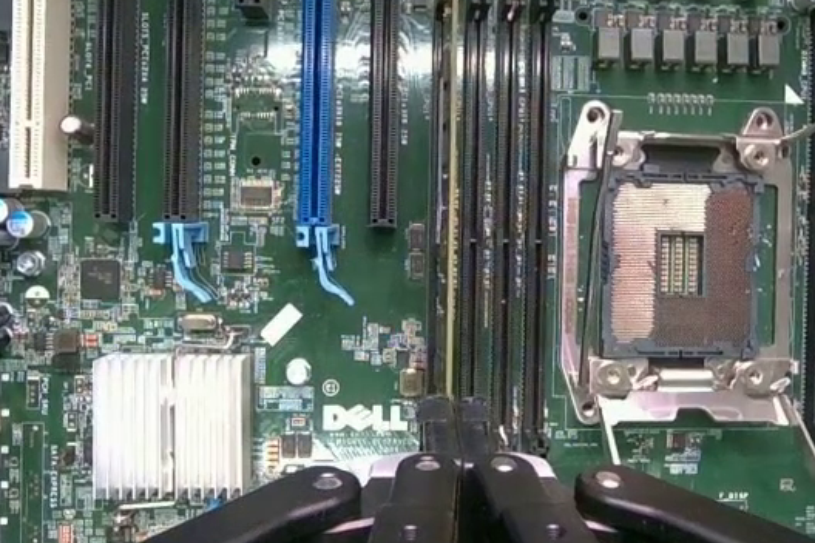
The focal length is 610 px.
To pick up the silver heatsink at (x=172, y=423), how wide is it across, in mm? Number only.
43
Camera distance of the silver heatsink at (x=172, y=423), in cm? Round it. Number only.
18
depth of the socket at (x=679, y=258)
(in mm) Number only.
196
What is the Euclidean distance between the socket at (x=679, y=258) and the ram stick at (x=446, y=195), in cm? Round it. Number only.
8
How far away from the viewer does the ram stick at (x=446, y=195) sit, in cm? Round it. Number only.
19
